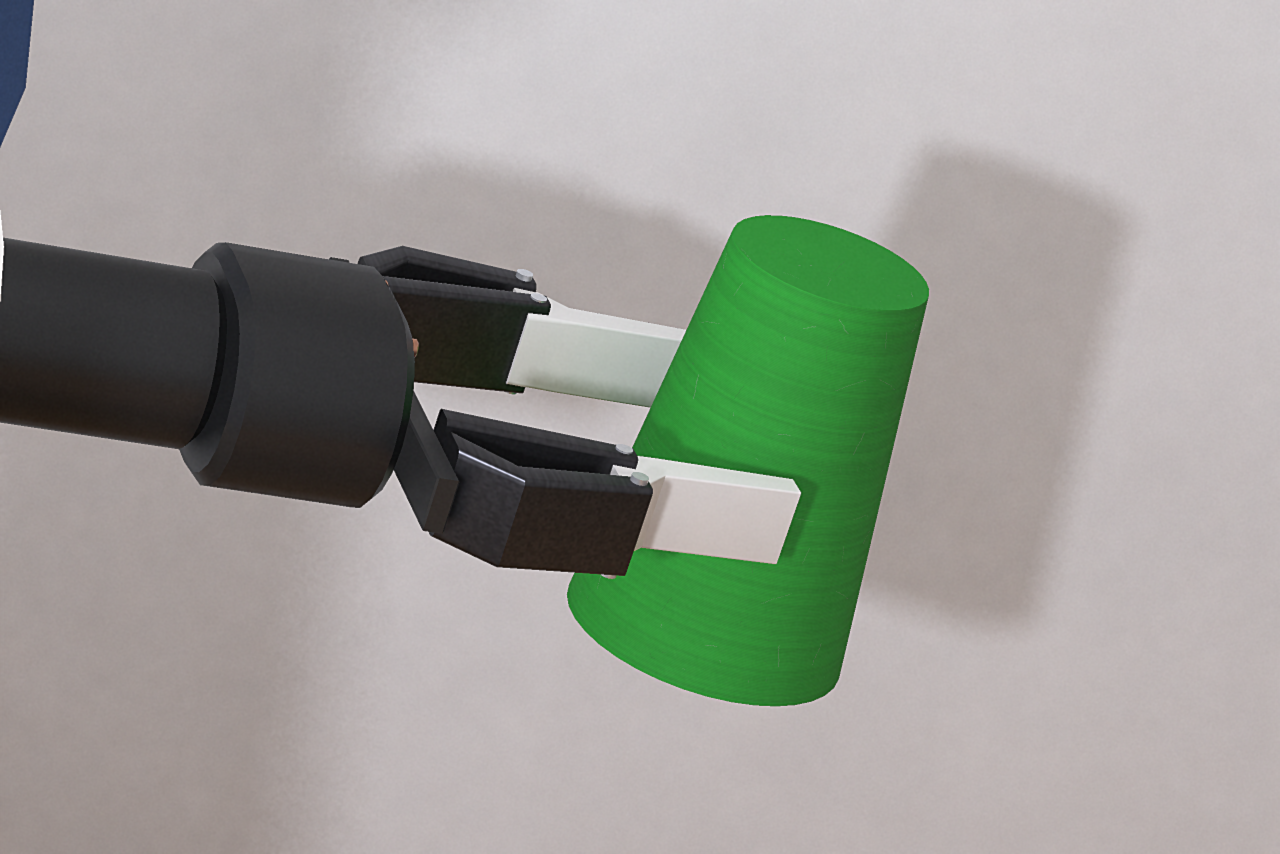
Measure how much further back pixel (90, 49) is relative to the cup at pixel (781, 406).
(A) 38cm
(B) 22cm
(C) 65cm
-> B
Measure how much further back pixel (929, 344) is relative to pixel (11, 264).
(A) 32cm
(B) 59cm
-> A
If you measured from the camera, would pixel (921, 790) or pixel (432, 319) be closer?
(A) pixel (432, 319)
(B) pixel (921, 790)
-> A
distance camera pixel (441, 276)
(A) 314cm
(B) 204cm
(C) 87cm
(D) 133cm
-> D
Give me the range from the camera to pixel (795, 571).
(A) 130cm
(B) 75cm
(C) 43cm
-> A
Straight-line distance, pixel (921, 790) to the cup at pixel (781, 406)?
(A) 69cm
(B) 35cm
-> B
